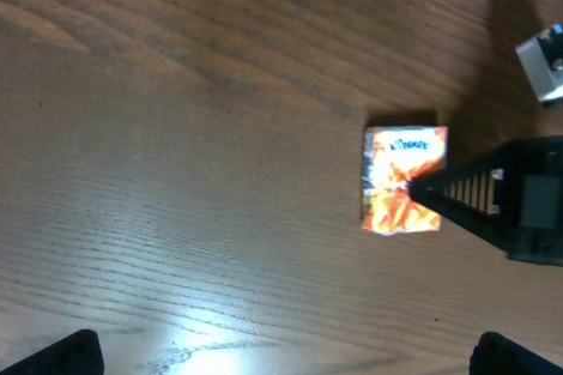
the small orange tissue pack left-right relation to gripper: right
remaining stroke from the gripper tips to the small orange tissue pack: 18.7 cm
